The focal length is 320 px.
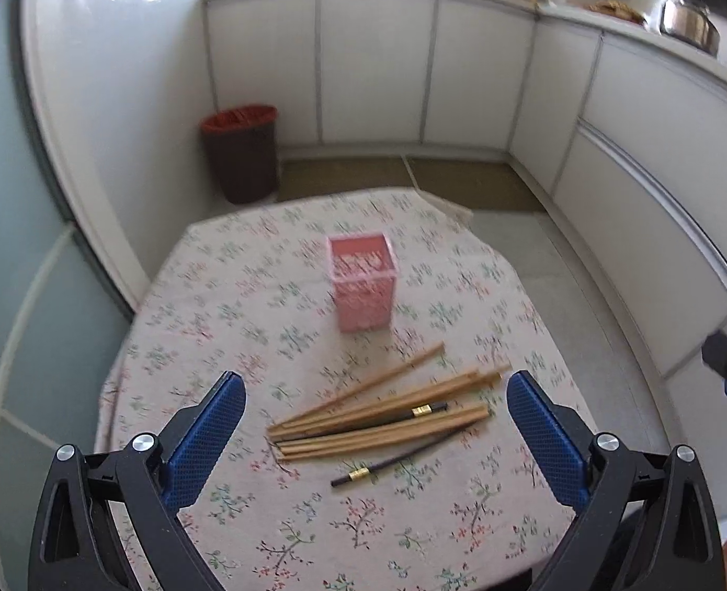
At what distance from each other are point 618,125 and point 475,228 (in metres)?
0.578

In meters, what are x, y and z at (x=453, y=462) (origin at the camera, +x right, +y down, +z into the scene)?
(0.096, 0.184, 0.310)

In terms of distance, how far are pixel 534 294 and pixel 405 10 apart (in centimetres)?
102.6

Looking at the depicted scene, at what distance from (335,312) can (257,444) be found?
8.06 inches

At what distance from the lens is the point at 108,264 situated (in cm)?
36.4

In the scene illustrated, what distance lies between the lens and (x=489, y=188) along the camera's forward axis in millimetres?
1157

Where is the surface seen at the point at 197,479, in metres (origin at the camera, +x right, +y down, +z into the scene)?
(-0.046, 0.050, 0.069)

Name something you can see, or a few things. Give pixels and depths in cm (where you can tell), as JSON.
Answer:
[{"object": "upright pink lattice holder", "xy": [363, 284], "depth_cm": 34.8}, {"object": "red liner", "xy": [240, 117], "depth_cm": 97.3}, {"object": "glass door", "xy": [2, 206]}, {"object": "floral tablecloth", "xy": [232, 310], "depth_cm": 43.8}]

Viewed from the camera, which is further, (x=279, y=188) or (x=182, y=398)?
(x=279, y=188)

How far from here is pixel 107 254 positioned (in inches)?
14.23

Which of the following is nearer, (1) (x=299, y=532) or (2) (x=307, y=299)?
(1) (x=299, y=532)

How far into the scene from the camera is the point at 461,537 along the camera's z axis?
25.3 cm

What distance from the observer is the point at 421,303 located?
45.4cm

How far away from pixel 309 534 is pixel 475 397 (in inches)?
9.76

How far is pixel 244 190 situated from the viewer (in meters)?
1.012

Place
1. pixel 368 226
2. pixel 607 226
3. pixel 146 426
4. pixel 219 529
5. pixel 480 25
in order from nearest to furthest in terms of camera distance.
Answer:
pixel 219 529
pixel 146 426
pixel 368 226
pixel 607 226
pixel 480 25

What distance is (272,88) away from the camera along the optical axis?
0.969 meters

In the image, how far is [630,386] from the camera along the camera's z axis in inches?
24.01
